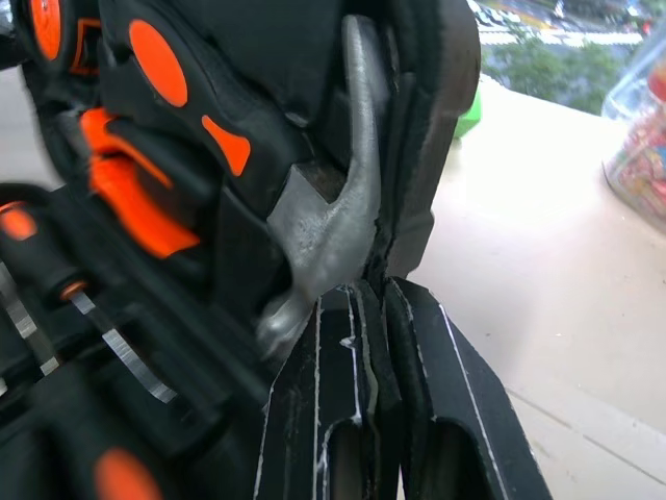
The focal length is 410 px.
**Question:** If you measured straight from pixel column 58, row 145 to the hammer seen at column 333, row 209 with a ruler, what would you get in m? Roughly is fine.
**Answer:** About 0.18 m

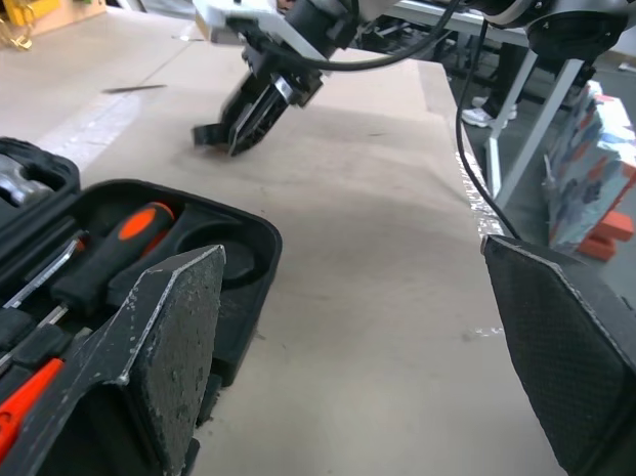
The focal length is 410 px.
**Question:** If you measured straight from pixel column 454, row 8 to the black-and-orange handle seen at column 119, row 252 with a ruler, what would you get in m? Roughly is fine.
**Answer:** About 0.27 m

